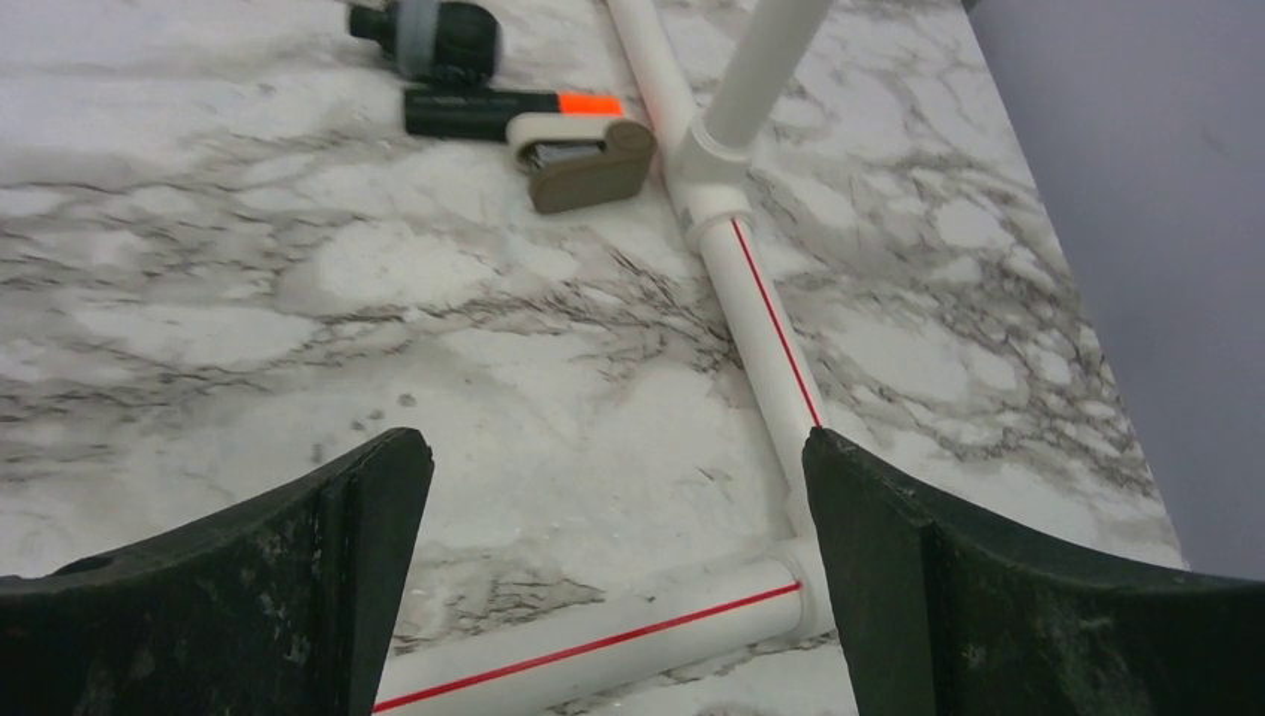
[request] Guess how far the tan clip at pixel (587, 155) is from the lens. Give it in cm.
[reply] 29.0 cm
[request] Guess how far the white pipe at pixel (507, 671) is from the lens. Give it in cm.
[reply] 18.6 cm
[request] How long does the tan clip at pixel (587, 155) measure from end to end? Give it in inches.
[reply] 2.4 in
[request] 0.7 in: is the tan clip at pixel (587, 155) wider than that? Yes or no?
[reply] yes
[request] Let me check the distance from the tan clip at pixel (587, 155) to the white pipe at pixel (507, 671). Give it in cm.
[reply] 21.0 cm
